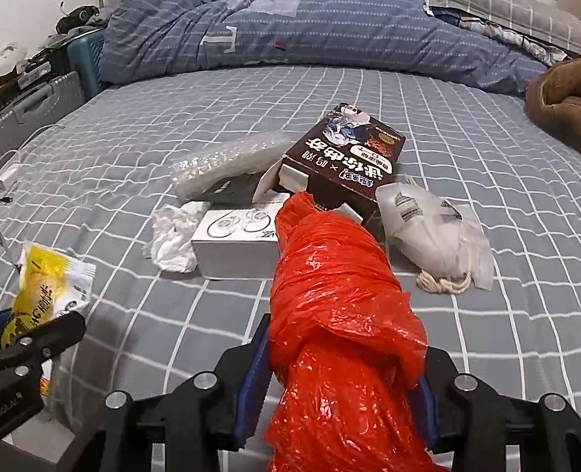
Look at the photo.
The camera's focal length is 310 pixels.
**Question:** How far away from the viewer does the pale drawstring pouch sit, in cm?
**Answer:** 21.4 centimetres

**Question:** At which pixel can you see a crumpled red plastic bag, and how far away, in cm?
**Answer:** (x=331, y=301), 9.8 centimetres

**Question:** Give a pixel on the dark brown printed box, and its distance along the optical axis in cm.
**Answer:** (x=351, y=160), 27.0 centimetres

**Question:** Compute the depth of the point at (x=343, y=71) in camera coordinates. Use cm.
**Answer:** 76.5 centimetres

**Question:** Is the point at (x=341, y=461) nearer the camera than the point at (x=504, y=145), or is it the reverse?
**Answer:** the point at (x=341, y=461)

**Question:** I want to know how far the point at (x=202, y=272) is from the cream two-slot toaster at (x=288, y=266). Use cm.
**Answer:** not in view

